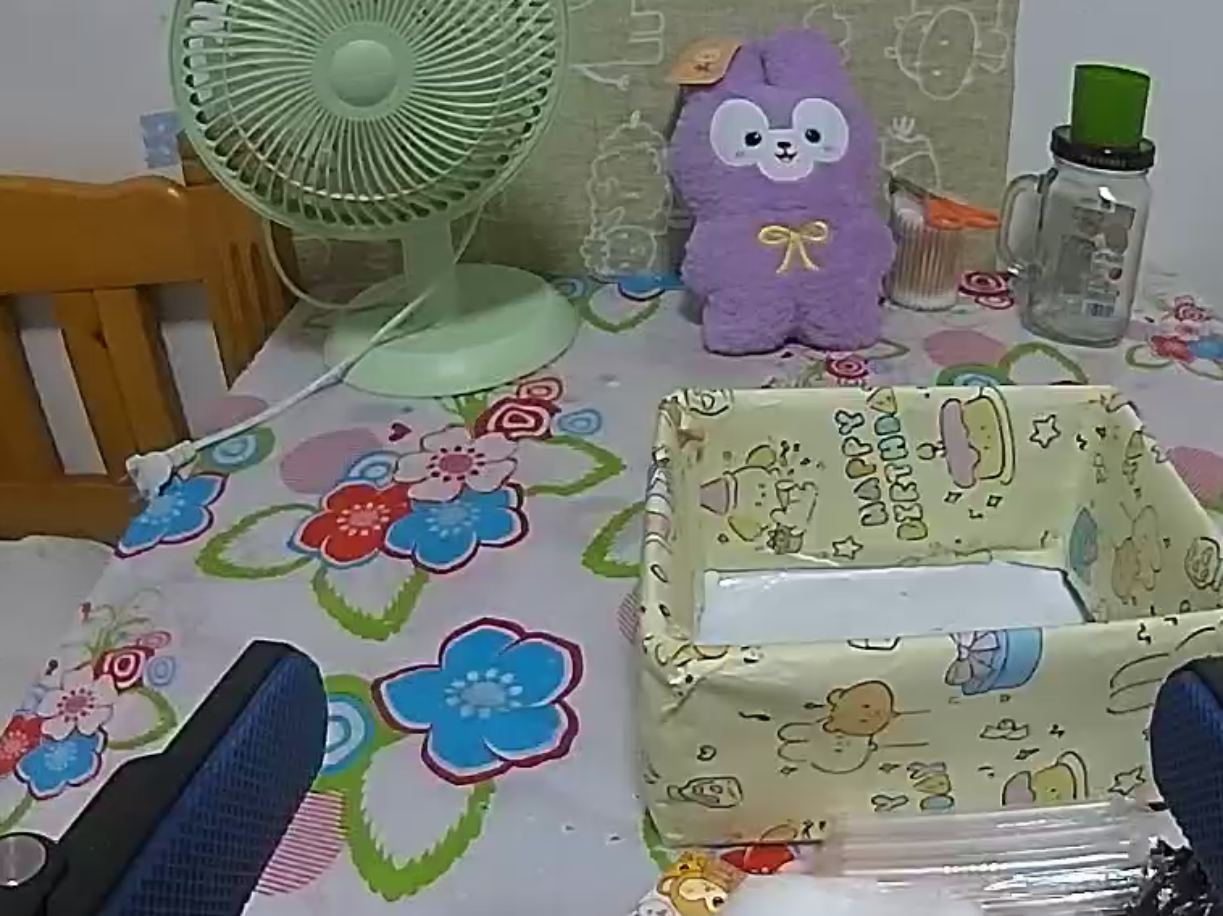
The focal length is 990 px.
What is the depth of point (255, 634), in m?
0.396
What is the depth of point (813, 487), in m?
0.412
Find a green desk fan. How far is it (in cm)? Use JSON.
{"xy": [378, 112], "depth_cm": 46.7}
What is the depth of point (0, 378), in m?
0.725
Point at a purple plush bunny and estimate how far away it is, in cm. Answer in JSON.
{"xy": [781, 216], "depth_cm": 62.1}
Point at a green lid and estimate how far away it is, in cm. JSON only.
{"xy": [1109, 105], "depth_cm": 59.2}
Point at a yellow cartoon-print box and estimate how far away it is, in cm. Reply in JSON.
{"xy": [934, 732], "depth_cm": 28.0}
